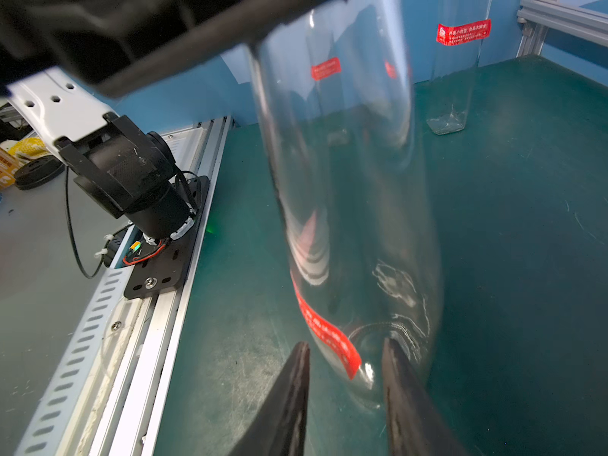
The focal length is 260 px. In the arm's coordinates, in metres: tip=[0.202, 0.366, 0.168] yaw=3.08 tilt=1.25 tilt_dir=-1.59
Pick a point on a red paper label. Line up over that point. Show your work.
Red paper label: at (463, 34)
Where the gripper would land: (363, 428)
Offset right in the picture ≈ 0.158 m
Offset up in the picture ≈ 0.365 m
Picture right, in the arm's axes = (cos(yaw), sin(yaw)) = (cos(3.08), sin(3.08)) = (-0.998, 0.062)
Picture up, in the arm's axes = (-sin(yaw), cos(yaw)) = (-0.062, -0.998)
Move = offset right * picture right + offset up * picture up = 0.158 * (-0.998, 0.062) + 0.365 * (-0.062, -0.998) = (-0.180, -0.354) m
Goal = tip + move = (0.202, 0.366) + (-0.180, -0.354) = (0.022, 0.012) m
Length of the move = sqrt((-0.180)^2 + (-0.354)^2) = 0.397 m
Lined up to begin with (within 0.02 m)? 0.397 >= 0.02, so no
